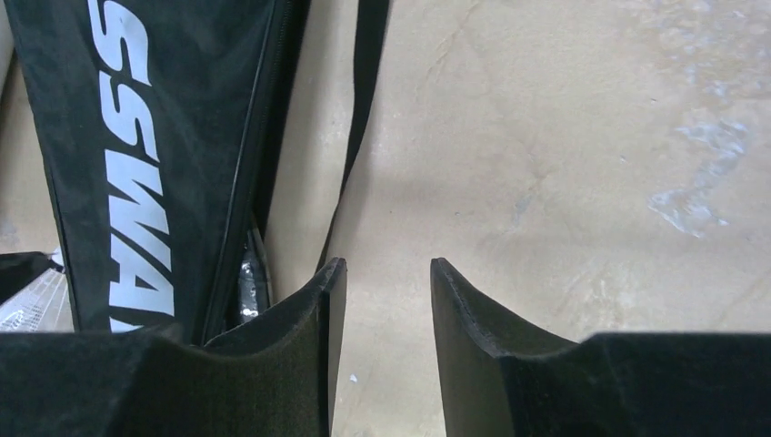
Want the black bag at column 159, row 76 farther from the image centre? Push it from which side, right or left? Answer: right
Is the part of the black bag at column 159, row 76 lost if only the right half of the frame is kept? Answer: yes
